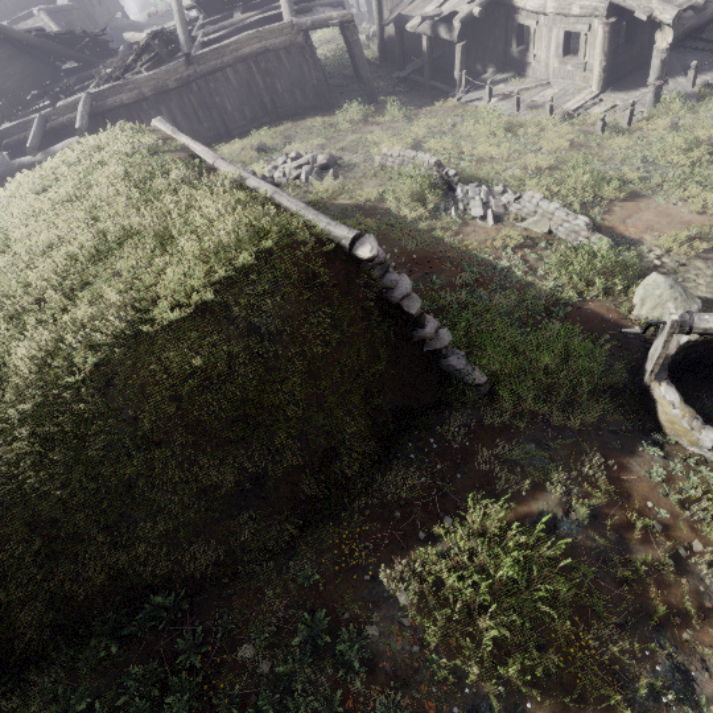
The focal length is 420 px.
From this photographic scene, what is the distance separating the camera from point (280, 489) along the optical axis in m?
5.16

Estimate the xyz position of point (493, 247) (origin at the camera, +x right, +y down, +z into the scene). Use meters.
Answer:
(3.09, -2.49, 9.60)

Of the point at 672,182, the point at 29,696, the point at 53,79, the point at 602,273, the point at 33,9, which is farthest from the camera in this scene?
the point at 33,9

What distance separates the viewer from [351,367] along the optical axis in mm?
5323

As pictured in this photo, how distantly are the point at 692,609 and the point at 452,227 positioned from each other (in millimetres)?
8365

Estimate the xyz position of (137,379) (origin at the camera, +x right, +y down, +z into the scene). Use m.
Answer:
(-2.38, 0.25, 4.54)

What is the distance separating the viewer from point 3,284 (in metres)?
5.18

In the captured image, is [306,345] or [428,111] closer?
[306,345]

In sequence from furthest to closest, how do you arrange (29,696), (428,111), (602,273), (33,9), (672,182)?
(33,9) > (428,111) > (672,182) > (602,273) > (29,696)

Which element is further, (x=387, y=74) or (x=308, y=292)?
(x=387, y=74)

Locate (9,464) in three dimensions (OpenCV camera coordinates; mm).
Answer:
(-3511, 1084, 4231)

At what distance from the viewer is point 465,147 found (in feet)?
45.0

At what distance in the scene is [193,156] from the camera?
25.2 ft

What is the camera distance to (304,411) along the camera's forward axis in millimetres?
5146

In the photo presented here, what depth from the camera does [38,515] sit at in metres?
4.32

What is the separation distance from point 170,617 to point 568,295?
7888 mm

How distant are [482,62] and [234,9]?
12999 mm

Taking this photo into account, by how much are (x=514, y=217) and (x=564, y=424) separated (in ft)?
20.5

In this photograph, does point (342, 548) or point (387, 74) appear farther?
point (387, 74)

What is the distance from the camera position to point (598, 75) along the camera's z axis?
14734mm

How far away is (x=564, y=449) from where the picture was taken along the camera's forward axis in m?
5.89

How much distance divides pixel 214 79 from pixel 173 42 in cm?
312

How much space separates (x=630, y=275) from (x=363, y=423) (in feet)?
20.4
